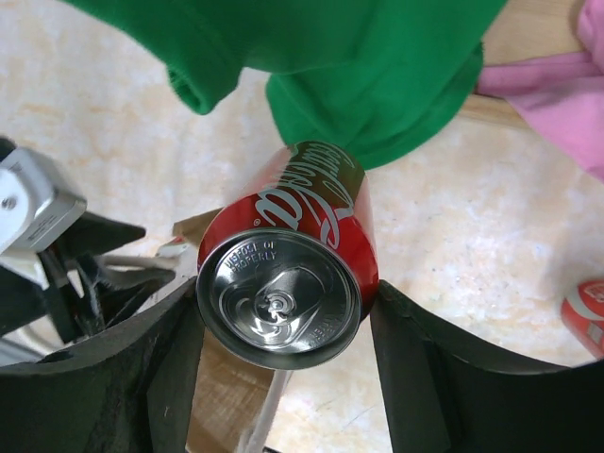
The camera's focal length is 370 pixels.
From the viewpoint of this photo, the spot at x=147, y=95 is 45.1 centimetres away.
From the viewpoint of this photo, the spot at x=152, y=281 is 30.8 centimetres away.
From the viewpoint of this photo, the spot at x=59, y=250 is 24.4 centimetres away.
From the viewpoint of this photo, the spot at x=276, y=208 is 11.5 centimetres away.
